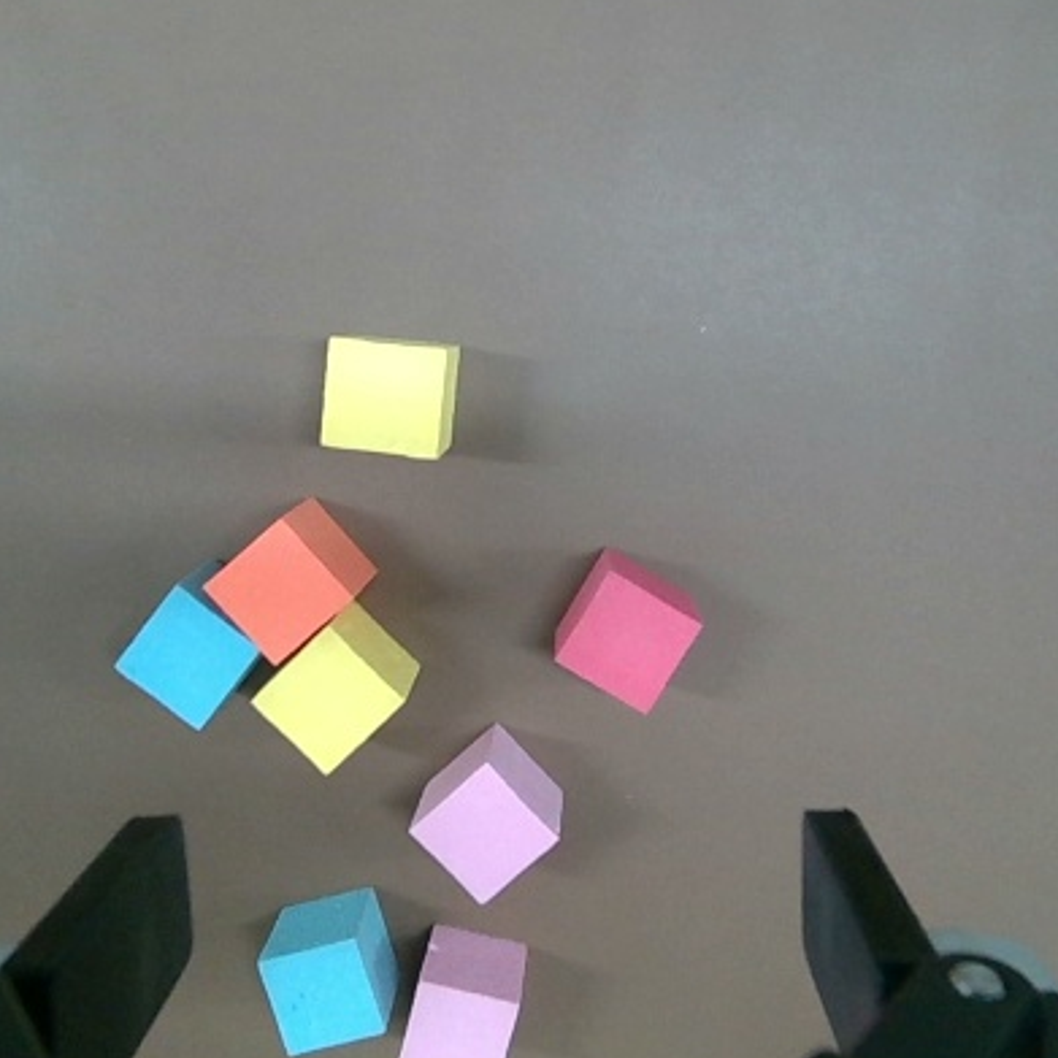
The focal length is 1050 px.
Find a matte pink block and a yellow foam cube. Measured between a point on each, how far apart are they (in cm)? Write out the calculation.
Matte pink block: pixel (629, 629), depth ≈ 55.9 cm
Yellow foam cube: pixel (388, 388), depth ≈ 54.9 cm
Difference across the image ≈ 18.0 cm
Depth difference = 55.9 - 54.9 = 1.0 cm
Straight-line distance = √(difference across the image² + depth difference²) = √(18.0² + 1.0²) = 18.0 cm
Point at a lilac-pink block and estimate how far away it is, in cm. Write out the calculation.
Position in the image: (485, 821)
Opposite edges: (439, 863), (539, 768)
Apparent size = √((539 - 439)² + (863 - 768)²) = 138 px
Real size ≈ 7.6 cm
Distance from the camera = focal length · real size / apparent size = 1050 · 7.6 / 138 = 57.8 cm
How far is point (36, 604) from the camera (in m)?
0.629
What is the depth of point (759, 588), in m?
0.615
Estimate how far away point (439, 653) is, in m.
0.628
